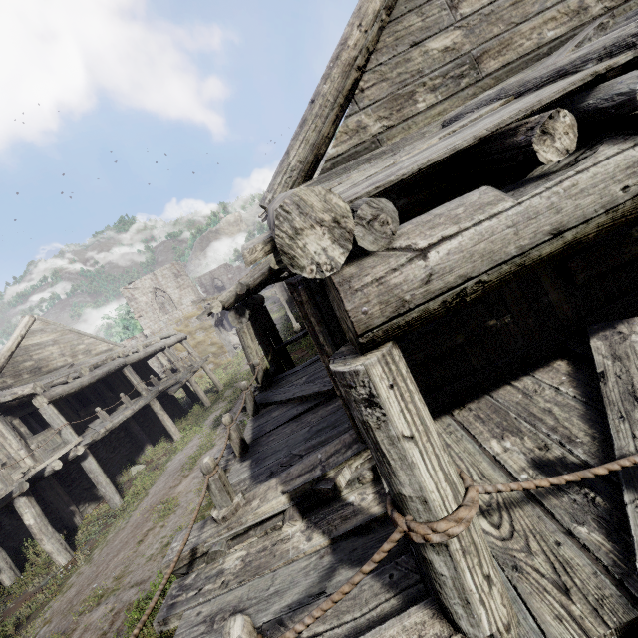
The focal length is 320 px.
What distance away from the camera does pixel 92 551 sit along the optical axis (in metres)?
9.35

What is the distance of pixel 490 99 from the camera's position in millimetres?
2855

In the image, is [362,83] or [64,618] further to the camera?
[64,618]

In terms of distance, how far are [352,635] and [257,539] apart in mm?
1753

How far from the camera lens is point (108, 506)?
1228cm

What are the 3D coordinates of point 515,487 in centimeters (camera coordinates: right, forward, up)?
(112, 181, -96)

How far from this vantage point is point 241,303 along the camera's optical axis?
360 inches

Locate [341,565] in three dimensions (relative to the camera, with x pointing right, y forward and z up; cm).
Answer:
(20, 282, -218)

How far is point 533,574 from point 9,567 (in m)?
15.1

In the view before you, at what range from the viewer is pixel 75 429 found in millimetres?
14336

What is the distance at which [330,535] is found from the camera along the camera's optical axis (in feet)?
10.4

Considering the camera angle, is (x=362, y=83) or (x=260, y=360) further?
(x=260, y=360)

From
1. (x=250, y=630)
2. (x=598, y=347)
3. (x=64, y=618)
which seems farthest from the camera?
(x=64, y=618)

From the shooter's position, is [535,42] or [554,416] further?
[535,42]

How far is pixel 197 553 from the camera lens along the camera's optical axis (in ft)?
12.6

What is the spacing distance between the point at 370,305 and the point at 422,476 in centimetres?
95

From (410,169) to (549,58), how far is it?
325cm

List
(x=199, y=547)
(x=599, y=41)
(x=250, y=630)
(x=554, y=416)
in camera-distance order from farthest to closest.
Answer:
1. (x=199, y=547)
2. (x=554, y=416)
3. (x=599, y=41)
4. (x=250, y=630)

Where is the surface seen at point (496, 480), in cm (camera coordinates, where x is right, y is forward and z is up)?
(152, 272, -138)

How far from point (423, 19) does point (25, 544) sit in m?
18.4

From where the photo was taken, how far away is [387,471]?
179 cm

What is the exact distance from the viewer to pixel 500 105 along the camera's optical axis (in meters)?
2.59

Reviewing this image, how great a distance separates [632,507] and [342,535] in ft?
7.45
